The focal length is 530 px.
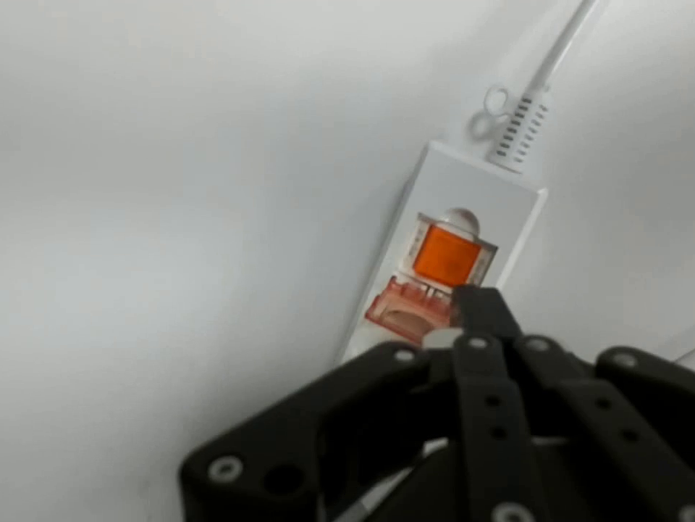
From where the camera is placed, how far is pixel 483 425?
3.51 inches

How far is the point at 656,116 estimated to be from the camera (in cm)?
20.1

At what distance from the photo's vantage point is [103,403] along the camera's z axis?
1.038ft

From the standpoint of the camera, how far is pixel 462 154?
217mm

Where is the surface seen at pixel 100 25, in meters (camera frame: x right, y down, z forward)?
(-0.120, -0.115, 0.270)

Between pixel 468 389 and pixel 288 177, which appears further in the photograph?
pixel 288 177

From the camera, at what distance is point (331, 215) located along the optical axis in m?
0.251

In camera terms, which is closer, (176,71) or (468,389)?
(468,389)

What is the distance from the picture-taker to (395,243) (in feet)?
0.736

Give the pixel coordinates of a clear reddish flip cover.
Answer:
(415, 307)

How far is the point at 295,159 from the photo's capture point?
0.824 ft

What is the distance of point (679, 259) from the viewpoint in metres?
0.208

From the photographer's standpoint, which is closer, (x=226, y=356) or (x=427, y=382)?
(x=427, y=382)

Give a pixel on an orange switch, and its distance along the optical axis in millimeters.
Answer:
[448,255], 220 millimeters

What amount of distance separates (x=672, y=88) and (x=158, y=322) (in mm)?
266

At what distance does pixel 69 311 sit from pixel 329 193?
0.172m

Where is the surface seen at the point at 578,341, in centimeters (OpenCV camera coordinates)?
(10.1, 3.5, 22.6)

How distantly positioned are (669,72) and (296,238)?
17.2 cm

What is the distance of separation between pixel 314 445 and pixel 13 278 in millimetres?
293
